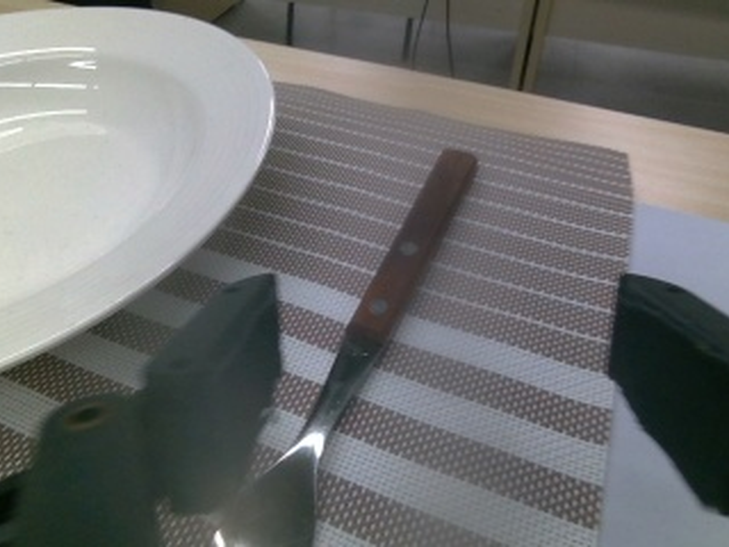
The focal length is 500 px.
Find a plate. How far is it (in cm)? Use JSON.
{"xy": [96, 108], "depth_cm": 22.0}
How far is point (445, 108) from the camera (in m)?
0.27
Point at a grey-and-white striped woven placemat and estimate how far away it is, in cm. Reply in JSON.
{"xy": [465, 454], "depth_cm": 13.3}
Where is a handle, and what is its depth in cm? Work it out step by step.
Location: (415, 245)
Edges: (397, 238), (431, 257)
Size in the image = √((431 − 397)² + (257 − 238)²) = 39 px
Physical size ≈ 1.4 cm
Distance = focal length × physical size ÷ size in the image = 500 × 1.4 ÷ 39 = 17.9 cm
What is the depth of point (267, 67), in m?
0.30
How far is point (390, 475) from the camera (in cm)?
12.9
